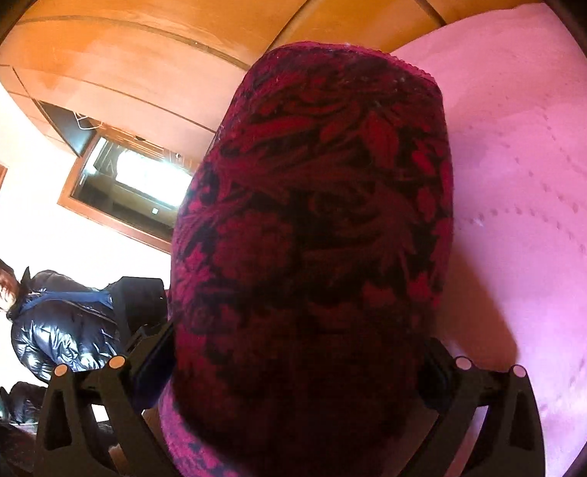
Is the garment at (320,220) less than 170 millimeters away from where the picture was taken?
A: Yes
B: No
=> A
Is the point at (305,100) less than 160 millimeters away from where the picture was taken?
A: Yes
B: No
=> A
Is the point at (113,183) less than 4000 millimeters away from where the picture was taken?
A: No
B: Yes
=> B
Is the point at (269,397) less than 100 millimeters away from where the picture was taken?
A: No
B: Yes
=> B
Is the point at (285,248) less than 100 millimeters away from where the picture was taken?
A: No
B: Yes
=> B
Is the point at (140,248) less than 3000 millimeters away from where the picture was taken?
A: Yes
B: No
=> A
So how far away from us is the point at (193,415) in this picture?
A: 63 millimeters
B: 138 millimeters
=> A
